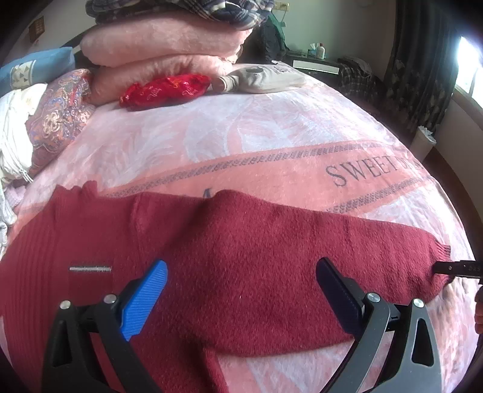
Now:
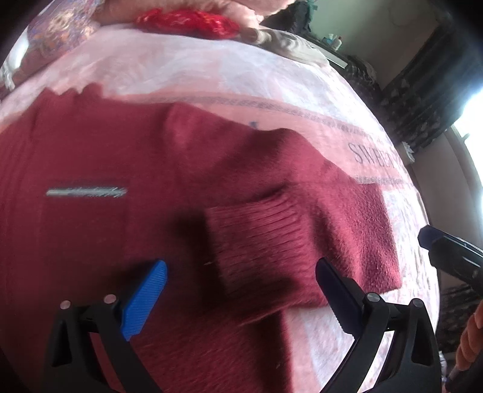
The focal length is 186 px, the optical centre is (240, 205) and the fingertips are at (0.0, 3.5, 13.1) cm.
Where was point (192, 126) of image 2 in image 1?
[151, 211]
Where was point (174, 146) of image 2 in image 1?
[137, 232]
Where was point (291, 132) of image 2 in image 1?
[225, 194]
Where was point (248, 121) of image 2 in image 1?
[202, 190]
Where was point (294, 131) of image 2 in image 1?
[230, 191]
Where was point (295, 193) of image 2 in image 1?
[226, 256]
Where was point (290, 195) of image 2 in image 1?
[220, 259]
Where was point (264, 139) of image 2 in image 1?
[203, 209]
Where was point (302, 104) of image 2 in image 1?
[265, 146]
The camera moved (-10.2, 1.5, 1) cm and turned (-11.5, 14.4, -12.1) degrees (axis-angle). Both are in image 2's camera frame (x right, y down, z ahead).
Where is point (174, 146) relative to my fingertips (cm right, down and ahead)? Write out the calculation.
In image 1: (137, 232)
Lens distortion: too large to triangulate
Depth by eye ≈ 13.7 cm
Right of the camera ≈ -5.3 cm
Down from the camera ≈ -4.7 cm
From the fingertips = (right, down, depth) - fingertips = (-5.3, -4.7, 13.7) - (0.0, 3.5, 13.1) = (-5.3, -8.2, 0.6) cm
If I closed now, would that point be between the fingertips? no
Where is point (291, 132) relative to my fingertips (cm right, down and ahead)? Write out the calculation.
In image 1: (225, 194)
Lens distortion: small
Without the rotation = (225, 194) rotated by (11.5, -14.4, 12.1) degrees = (182, 146)
Parallax in x = 182 - 291 = -109 px
Pixels from centre = 182 - 240 = -58 px
Depth = (focal length × move right - pixels from centre × move ahead) / parallax = (186 × (-10.2) - (-58) × 1) / (-109) = (-1897.2 - (-58)) / (-109) = -1839.2 / (-109) = 16.9 cm
Right of the camera ≈ 5.0 cm
Down from the camera ≈ -7.2 cm
From the fingertips = (right, down, depth) - fingertips = (5.0, -7.2, 16.9) - (0.0, 3.5, 13.1) = (5.0, -10.7, 3.8) cm
If I closed now, would that point be between the fingertips? no
